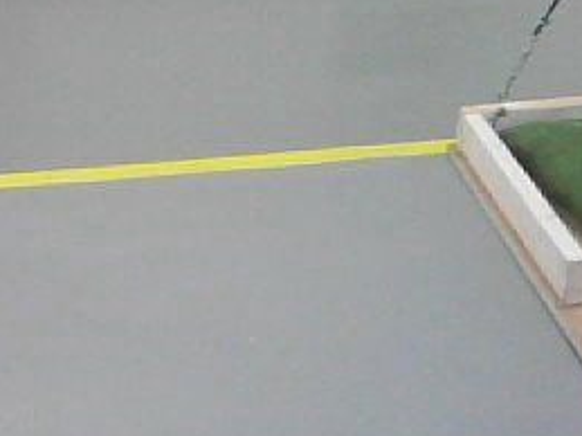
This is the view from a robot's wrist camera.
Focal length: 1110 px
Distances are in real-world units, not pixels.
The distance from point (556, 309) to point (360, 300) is 0.28 m.
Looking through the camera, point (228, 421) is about 1.45 m away.
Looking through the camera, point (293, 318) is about 1.65 m away.
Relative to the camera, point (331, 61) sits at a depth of 2.50 m.
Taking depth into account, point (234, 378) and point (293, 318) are 0.17 m apart.
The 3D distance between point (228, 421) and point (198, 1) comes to 1.62 m.
